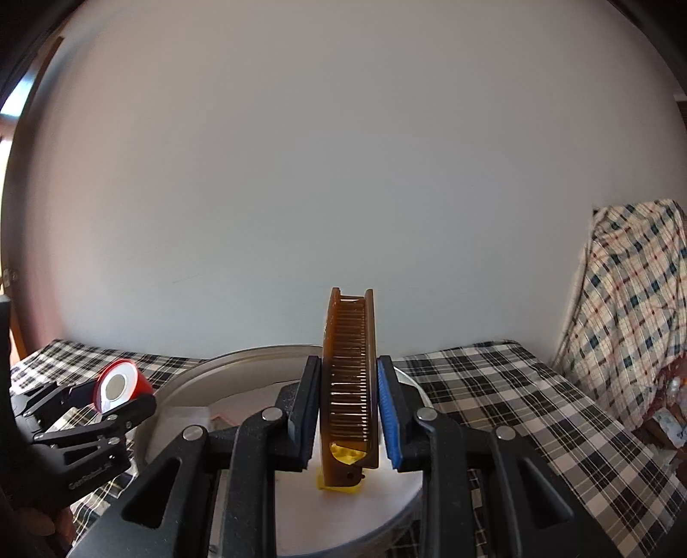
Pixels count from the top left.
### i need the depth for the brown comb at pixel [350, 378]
Somewhere near 0.109 m.

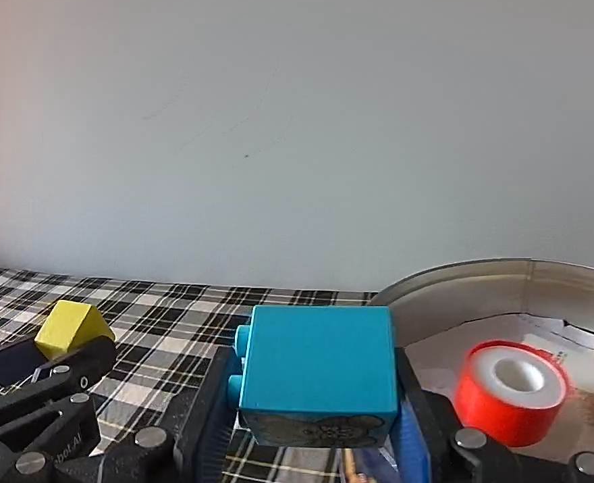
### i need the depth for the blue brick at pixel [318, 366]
Somewhere near 0.098 m.

